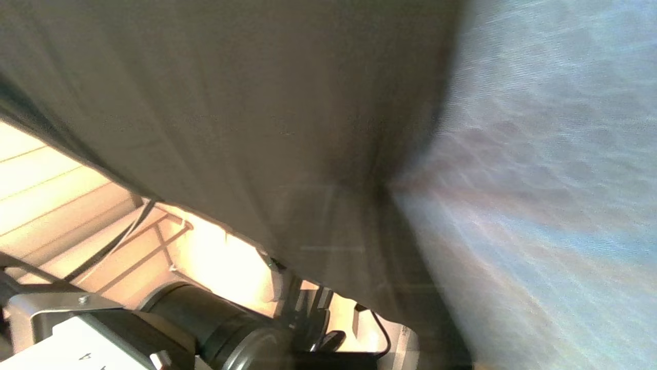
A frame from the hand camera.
| deeper object, point <176, 332> vs point <124, 218> | point <124, 218> |
| distance to point <208, 309> minus distance to point <179, 351> (m) | 0.091 |
| point <229, 341> depth (from camera) (m) | 0.388 |
| point <52, 323> depth from viewpoint (m) | 0.354 |
| point <179, 351> ↔ point <176, 332> distance (m) | 0.037 |
| real distance point <50, 205> to point <208, 309> (m) | 1.361 |
| lens-to-point <50, 205> distance (m) | 1.350 |
